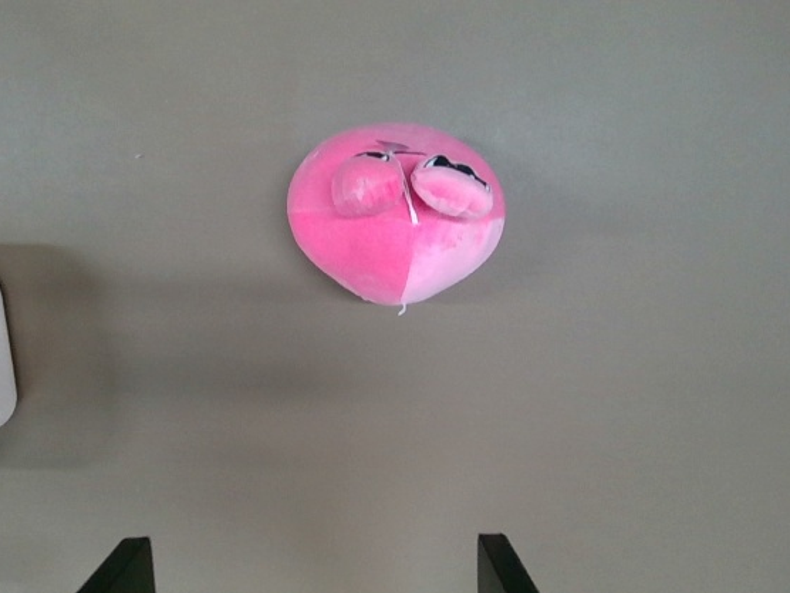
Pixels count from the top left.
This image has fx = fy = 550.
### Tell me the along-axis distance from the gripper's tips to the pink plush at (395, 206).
24.2 centimeters

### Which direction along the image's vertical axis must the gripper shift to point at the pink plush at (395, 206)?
Up

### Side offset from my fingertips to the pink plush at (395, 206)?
4.3 centimeters to the right

